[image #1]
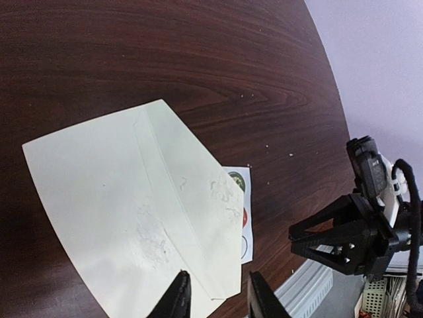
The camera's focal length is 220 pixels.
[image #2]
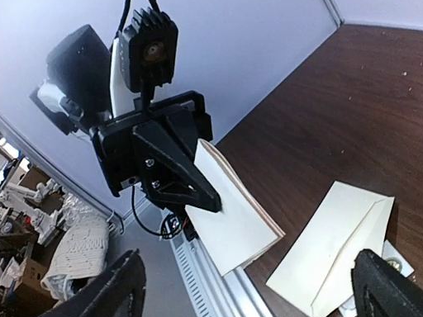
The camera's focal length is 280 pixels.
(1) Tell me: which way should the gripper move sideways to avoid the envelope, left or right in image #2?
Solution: left
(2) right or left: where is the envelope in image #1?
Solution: left
